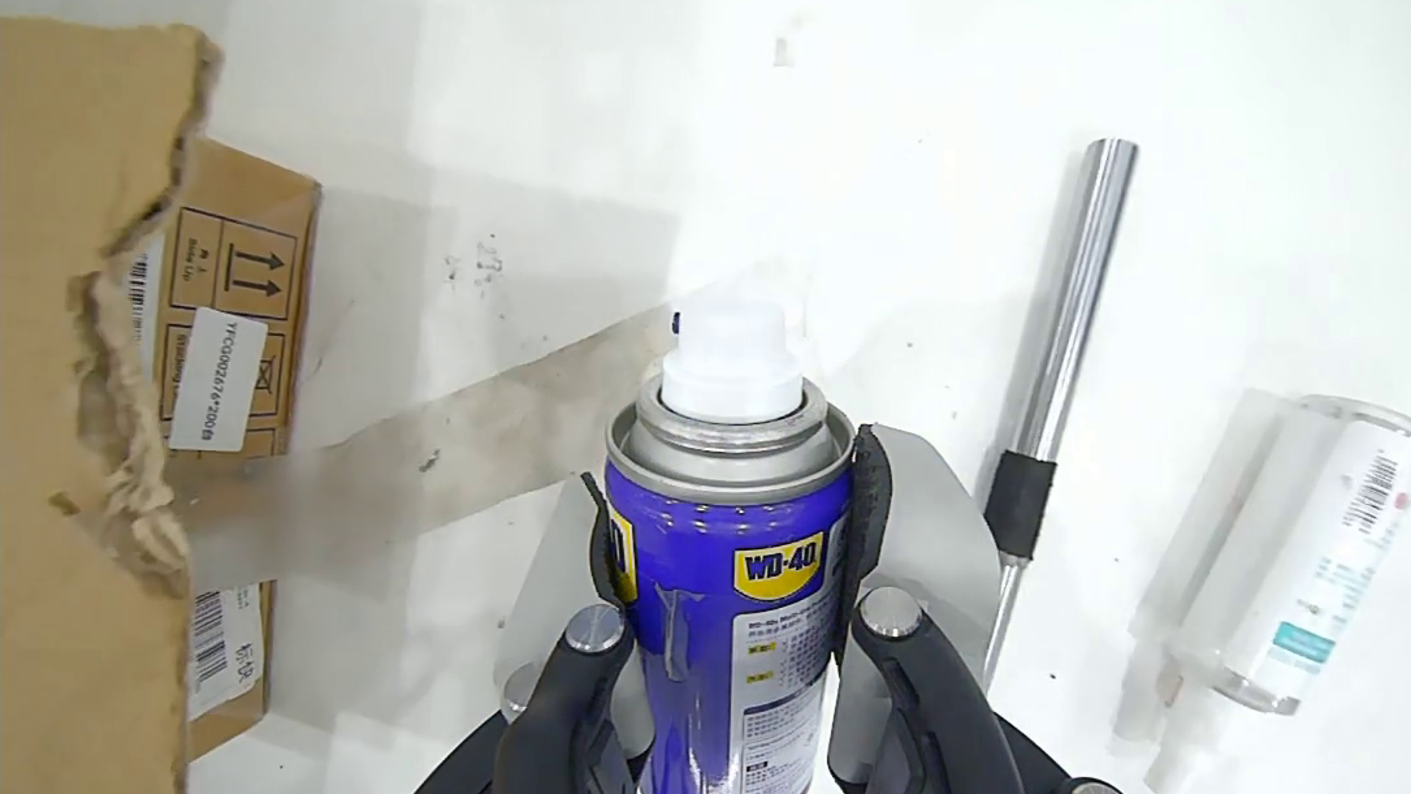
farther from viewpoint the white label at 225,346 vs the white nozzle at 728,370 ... The white label.
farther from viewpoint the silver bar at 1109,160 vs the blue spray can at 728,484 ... The silver bar.
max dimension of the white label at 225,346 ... 5 cm.
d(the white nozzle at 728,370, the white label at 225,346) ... 23 cm.
